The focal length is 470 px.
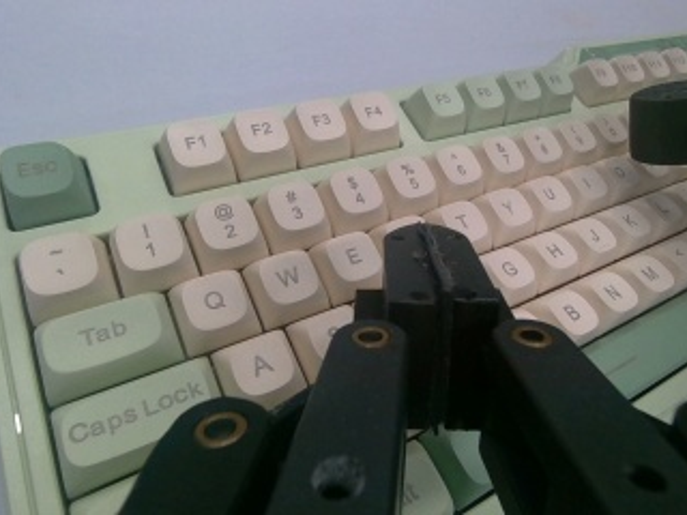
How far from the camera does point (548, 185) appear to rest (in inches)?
6.12

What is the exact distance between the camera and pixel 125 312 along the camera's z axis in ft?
0.349

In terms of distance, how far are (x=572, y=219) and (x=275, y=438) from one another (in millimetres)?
134

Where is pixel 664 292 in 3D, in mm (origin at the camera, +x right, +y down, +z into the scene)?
(102, 11, 141)

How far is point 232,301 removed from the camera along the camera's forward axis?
11.3cm

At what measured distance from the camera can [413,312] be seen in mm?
76

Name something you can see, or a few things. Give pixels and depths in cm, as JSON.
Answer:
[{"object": "keyboard", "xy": [273, 129], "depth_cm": 13.8}]

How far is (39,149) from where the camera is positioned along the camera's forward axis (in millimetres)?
119

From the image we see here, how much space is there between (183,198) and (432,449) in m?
0.092

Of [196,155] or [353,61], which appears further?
[353,61]

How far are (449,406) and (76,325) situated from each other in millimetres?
80

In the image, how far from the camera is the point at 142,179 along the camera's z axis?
0.434 feet

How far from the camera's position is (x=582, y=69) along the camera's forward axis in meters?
0.192

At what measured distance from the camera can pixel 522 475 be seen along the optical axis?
0.064 m

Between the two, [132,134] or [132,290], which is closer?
[132,290]

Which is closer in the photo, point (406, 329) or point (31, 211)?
point (406, 329)

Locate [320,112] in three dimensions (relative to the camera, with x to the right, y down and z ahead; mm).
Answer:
(-7, -45, 145)

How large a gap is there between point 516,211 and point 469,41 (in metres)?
0.161
